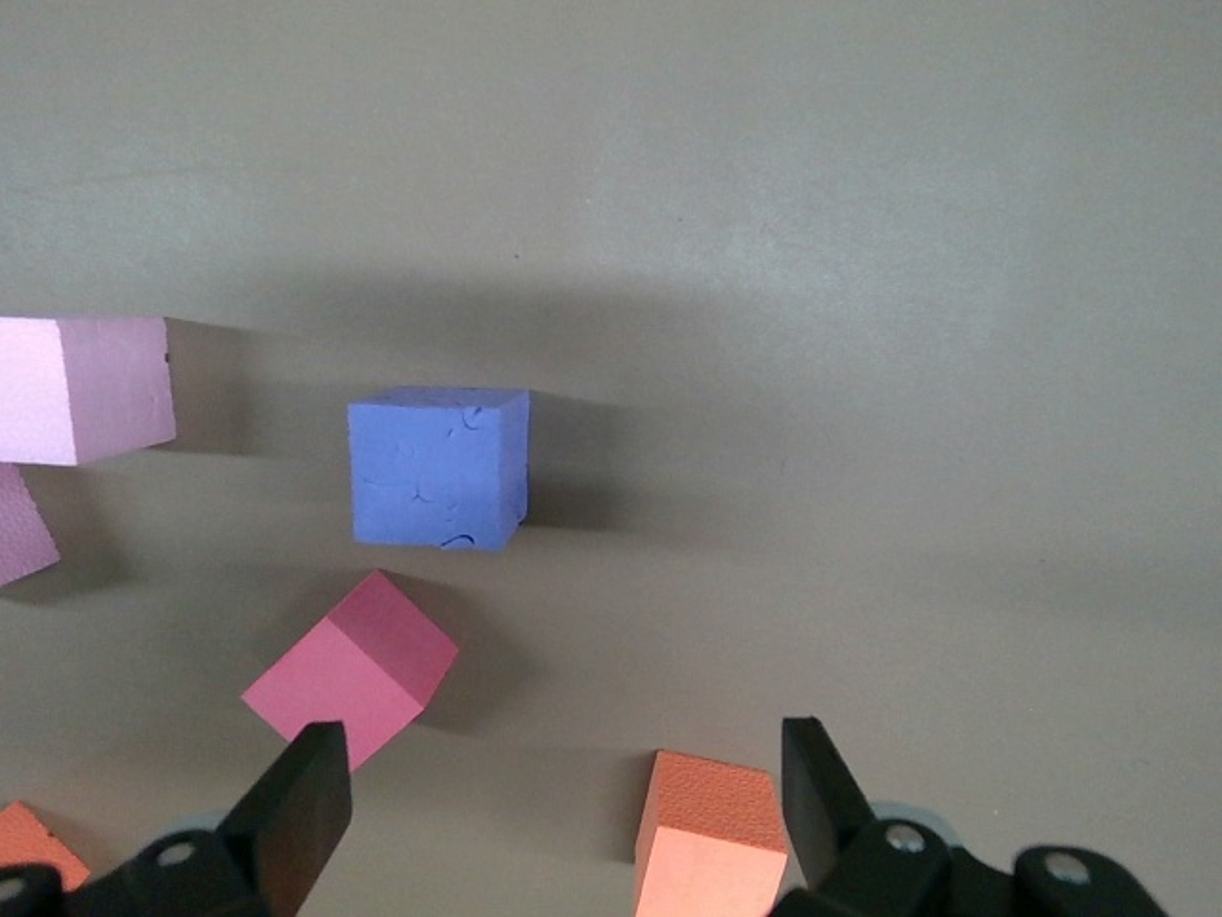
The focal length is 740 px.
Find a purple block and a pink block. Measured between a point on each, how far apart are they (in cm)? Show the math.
Purple block: pixel (27, 549), depth ≈ 36.4 cm
Pink block: pixel (371, 663), depth ≈ 31.9 cm
Difference across the image ≈ 19.2 cm
Depth difference = 36.4 − 31.9 = 4.5 cm
Total distance = √(difference across the image² + depth difference²) = √(19.2² + 4.5²) = 19.7 cm
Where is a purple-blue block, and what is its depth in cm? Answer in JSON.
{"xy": [440, 453], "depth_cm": 29.5}
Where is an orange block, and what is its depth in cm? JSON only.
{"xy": [711, 841], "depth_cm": 32.6}
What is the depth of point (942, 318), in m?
0.33
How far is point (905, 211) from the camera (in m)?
0.32
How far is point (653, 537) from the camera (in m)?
0.36
